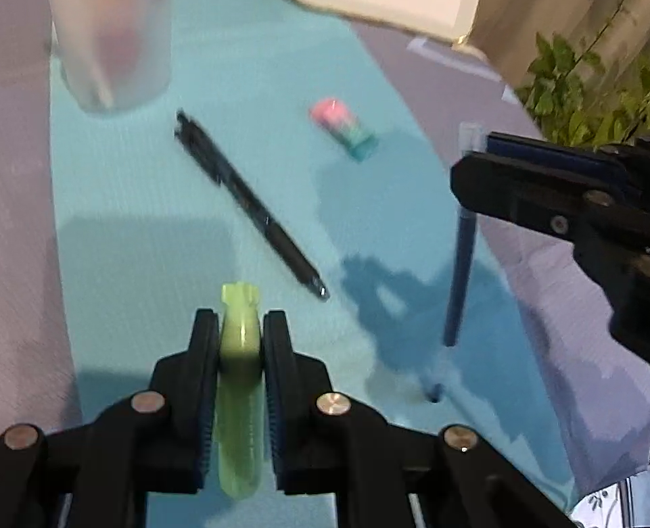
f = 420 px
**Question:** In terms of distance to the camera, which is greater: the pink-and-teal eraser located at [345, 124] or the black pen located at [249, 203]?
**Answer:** the pink-and-teal eraser

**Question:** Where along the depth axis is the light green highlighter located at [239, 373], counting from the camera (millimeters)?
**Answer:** roughly 111 mm

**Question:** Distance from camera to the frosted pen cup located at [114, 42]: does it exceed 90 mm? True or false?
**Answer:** true

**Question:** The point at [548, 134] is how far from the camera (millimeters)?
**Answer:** roughly 556 mm

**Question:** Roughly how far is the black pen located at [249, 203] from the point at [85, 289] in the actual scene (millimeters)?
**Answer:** roughly 97 mm

